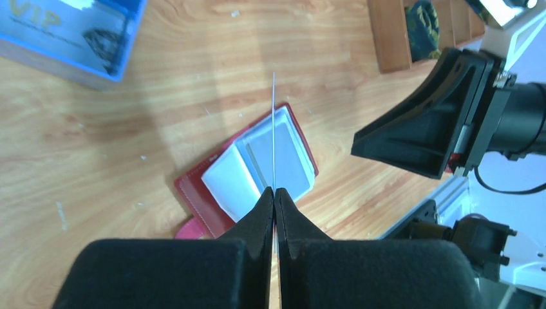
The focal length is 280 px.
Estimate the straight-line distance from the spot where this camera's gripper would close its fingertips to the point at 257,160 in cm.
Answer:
14.3

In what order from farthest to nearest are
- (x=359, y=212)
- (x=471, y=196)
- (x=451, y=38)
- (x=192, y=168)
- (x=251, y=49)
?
1. (x=471, y=196)
2. (x=451, y=38)
3. (x=359, y=212)
4. (x=251, y=49)
5. (x=192, y=168)

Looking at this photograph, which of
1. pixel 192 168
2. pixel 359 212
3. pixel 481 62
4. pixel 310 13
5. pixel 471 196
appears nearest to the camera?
pixel 481 62

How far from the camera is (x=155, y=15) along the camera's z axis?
0.237m

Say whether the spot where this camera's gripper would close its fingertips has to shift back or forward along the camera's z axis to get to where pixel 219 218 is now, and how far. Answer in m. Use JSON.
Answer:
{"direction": "forward", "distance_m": 0.121}

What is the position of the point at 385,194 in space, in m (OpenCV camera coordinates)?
(0.183, 0.064, 0.471)

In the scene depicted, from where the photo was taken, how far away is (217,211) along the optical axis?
269mm

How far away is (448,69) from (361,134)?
92 mm

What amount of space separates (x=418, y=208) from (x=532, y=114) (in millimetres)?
374

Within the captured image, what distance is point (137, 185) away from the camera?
235mm

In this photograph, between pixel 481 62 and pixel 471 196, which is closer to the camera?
pixel 481 62

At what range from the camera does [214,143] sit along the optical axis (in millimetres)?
277

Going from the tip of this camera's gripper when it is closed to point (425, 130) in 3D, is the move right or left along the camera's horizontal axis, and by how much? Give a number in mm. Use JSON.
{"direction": "right", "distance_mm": 126}

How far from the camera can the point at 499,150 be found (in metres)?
0.232

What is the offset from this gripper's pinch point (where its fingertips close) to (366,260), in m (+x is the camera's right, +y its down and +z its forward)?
(0.011, -0.007, -0.117)

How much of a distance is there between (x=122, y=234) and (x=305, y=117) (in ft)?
0.767

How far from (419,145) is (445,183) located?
46.8 cm

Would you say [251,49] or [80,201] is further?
[251,49]

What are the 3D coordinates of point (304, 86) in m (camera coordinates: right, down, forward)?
(0.033, -0.088, 0.347)

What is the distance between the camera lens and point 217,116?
0.911ft

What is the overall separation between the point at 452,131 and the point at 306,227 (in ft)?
0.618

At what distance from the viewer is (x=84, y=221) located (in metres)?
0.213

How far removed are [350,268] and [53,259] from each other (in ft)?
0.827

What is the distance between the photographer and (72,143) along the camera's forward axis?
0.206m

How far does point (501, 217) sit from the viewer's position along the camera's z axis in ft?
2.243

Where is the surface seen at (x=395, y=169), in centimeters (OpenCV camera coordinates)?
(20.7, 2.2, 48.7)
